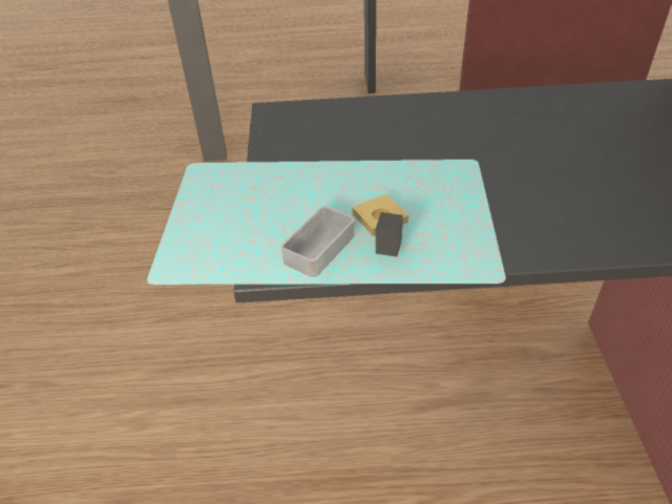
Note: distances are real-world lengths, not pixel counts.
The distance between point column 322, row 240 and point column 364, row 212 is 3.6 inches.
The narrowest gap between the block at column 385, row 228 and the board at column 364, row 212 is 0.4 inches.
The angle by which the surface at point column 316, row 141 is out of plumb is 90 deg.
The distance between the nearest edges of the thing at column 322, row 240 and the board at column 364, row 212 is 0.9 inches.
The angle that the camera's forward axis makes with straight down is 47 deg.
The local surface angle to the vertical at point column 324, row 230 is 89 deg.
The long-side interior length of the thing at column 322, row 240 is 4.5 inches.
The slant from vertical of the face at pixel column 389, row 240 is 0 deg.
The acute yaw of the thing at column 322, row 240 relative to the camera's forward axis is 36 deg.
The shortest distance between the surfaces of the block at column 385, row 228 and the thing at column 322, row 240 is 1.7 inches.
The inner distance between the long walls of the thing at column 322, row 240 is 2.4 inches.
